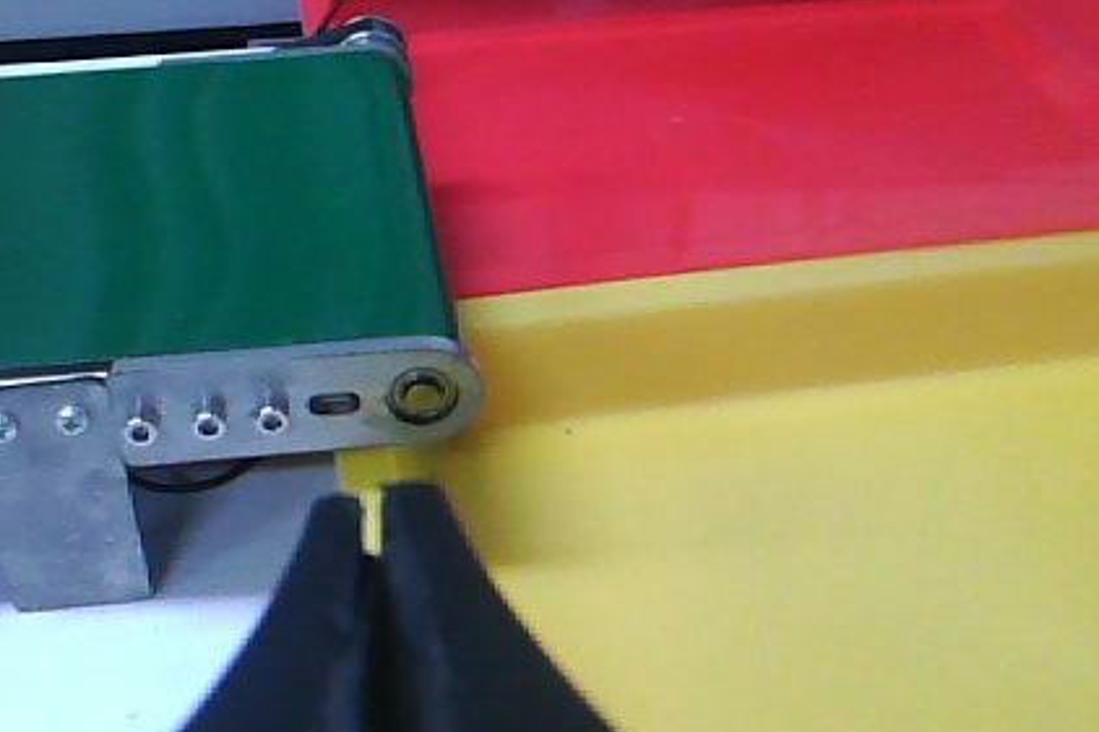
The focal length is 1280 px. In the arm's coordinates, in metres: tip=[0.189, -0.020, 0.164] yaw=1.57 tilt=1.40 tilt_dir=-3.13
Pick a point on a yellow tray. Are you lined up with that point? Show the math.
Yellow tray: at (852, 524)
Going straight down, the gripper lands: below the picture
Error right in the picture ≈ 0.106 m
Error up in the picture ≈ 0.156 m
Picture right, in the arm's axes = (cos(yaw), sin(yaw)) = (cos(1.57), sin(1.57)) = (0.001, 1.000)
Picture up, in the arm's axes = (-sin(yaw), cos(yaw)) = (-1.000, 0.001)
Move = error right * picture right + error up * picture up = 0.106 * (0.001, 1.000) + 0.156 * (-1.000, 0.001) = (-0.156, 0.106) m
Target = tip + move = (0.189, -0.020) + (-0.156, 0.106) = (0.033, 0.086) m
Distance to move = sqrt((-0.156)^2 + 0.106^2) = 0.189 m
Lined up (within 0.02 m)? 0.189 >= 0.02, so no
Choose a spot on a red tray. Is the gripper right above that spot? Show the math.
Red tray: at (743, 95)
Going straight down, the gripper lands: below the picture
Error right in the picture ≈ 0.135 m
Error up in the picture ≈ 0.391 m
Picture right, in the arm's axes = (cos(yaw), sin(yaw)) = (cos(1.57), sin(1.57)) = (0.001, 1.000)
Picture up, in the arm's axes = (-sin(yaw), cos(yaw)) = (-1.000, 0.001)
Move = error right * picture right + error up * picture up = 0.135 * (0.001, 1.000) + 0.391 * (-1.000, 0.001) = (-0.391, 0.135) m
Target = tip + move = (0.189, -0.020) + (-0.391, 0.135) = (-0.202, 0.115) m
Distance to move = sqrt((-0.391)^2 + 0.135^2) = 0.414 m
Lined up (within 0.02 m)? 0.414 >= 0.02, so no
